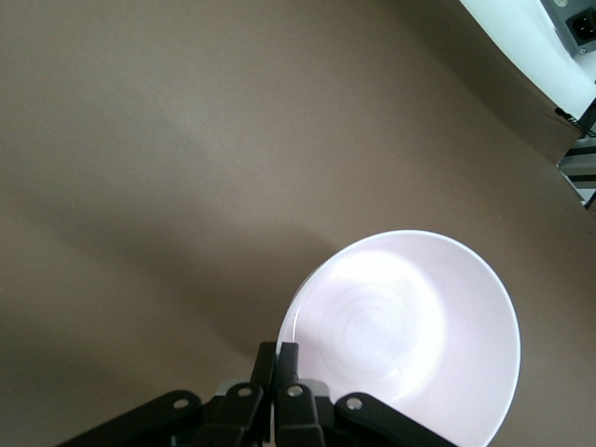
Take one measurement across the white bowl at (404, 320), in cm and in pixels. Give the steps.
Actual span: about 10.7 cm
Edges: (300, 287), (518, 364)
Span in the image = sqrt((518 - 300)^2 + (364 - 287)^2) = 231 px
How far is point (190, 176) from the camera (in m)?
0.296
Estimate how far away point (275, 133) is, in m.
0.307
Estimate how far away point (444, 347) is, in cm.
19.4
